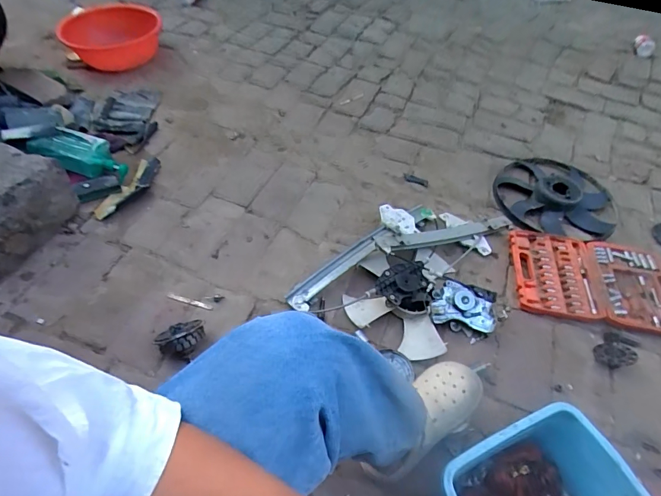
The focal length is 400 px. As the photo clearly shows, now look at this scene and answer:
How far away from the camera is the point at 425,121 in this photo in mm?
1268

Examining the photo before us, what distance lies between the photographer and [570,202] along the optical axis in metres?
1.089

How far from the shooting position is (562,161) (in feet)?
4.156

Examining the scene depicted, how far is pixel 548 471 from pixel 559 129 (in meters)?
1.134

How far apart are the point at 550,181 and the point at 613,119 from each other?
54.3cm

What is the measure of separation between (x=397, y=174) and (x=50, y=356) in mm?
1061

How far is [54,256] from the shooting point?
95.2 cm

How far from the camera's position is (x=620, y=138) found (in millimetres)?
1352

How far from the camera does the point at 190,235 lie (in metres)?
1.035

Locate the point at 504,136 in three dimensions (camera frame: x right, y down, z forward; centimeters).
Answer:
(57.5, -36.7, 131.8)

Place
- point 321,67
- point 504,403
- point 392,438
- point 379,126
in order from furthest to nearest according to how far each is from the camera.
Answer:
point 321,67 → point 379,126 → point 504,403 → point 392,438

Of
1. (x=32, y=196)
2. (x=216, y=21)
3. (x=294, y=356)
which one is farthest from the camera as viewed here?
(x=216, y=21)

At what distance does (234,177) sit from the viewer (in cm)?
118.4

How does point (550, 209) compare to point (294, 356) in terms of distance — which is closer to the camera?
point (294, 356)

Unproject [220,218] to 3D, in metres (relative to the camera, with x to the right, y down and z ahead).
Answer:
(-0.297, -0.079, 1.077)

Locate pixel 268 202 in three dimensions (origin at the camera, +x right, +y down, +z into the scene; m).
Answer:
(-0.172, -0.128, 1.108)

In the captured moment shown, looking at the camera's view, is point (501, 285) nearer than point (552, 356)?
No

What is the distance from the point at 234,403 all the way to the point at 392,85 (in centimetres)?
134.8

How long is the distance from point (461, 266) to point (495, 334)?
0.192 metres

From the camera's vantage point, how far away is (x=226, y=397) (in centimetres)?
33.5

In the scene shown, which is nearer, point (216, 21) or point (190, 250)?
point (190, 250)

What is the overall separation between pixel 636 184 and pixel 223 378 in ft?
4.494

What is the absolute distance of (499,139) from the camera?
1.315 metres
